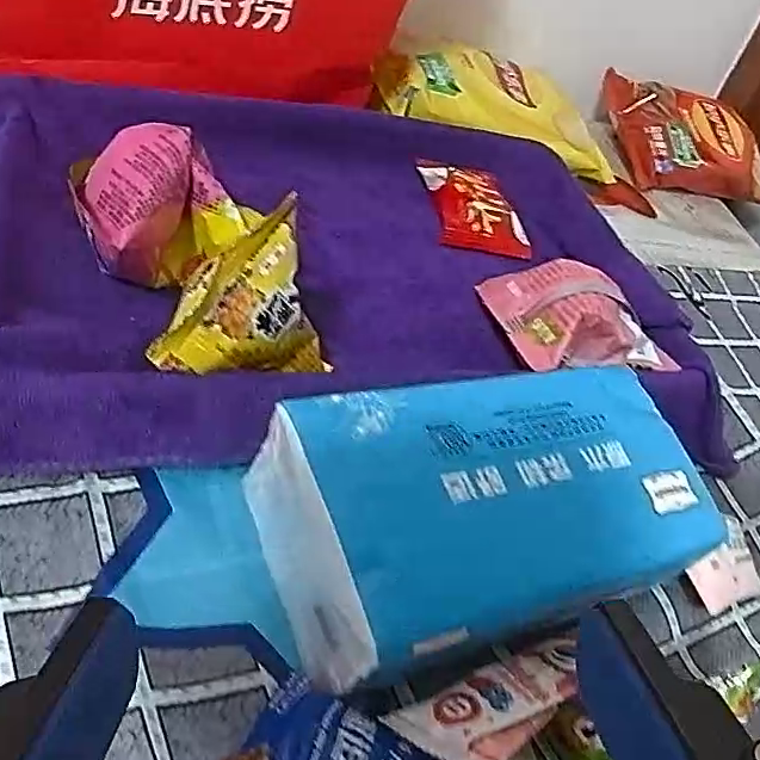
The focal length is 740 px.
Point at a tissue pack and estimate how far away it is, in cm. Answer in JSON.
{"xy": [426, 524], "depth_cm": 21.0}
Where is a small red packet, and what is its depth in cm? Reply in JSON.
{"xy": [473, 205], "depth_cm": 39.2}
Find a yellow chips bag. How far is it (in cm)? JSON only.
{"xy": [465, 87], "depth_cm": 45.2}
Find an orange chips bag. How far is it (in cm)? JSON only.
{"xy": [684, 141], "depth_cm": 55.5}
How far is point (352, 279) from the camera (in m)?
0.35
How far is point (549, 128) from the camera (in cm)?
48.1
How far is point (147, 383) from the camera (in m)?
0.23
